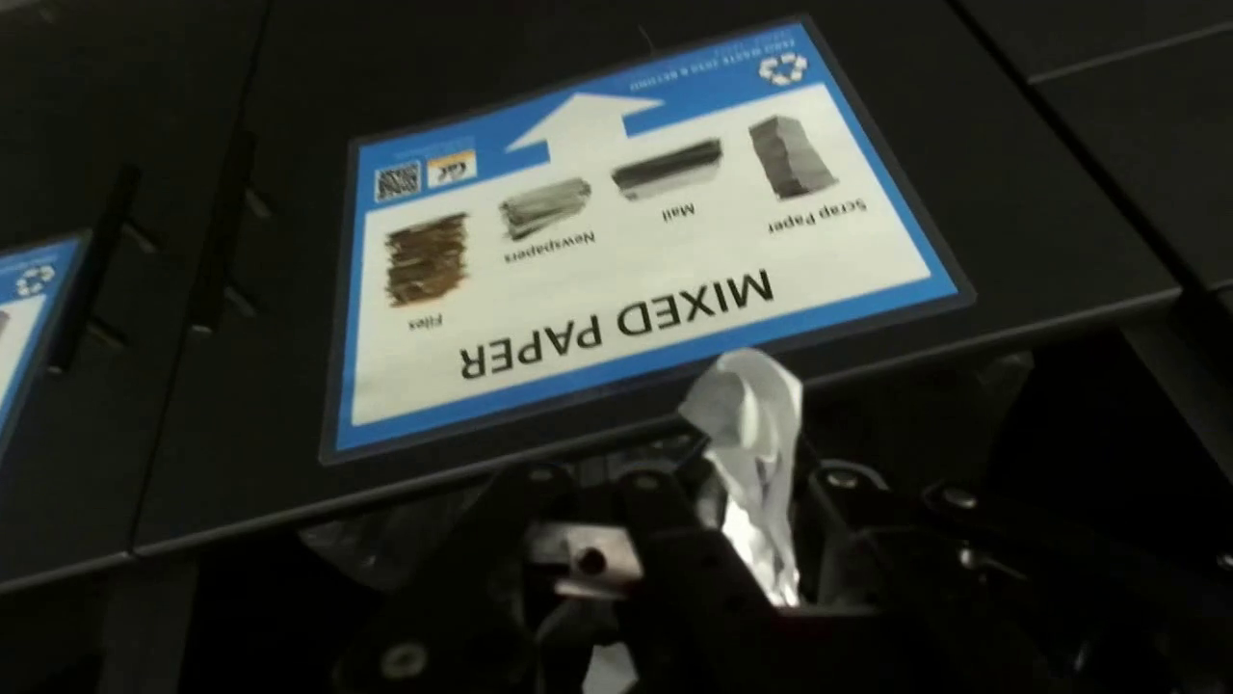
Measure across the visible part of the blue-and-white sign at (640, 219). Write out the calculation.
Actual span ≈ 29.3 cm
Edge pixels: (340, 300), (881, 156)
Apparent span = √((881 - 340)² + (300 - 156)²) = 560 px
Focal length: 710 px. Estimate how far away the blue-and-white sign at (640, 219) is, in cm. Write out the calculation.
Distance = focal length · actual span / apparent span = 710 · 29.3 / 560 = 37.1 cm
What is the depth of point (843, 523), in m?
0.115
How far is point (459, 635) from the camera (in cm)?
8.8
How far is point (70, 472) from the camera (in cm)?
35.4
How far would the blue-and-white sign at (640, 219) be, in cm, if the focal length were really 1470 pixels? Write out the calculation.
Distance = focal length · actual span / apparent span = 1470 · 29.3 / 560 = 76.9 cm
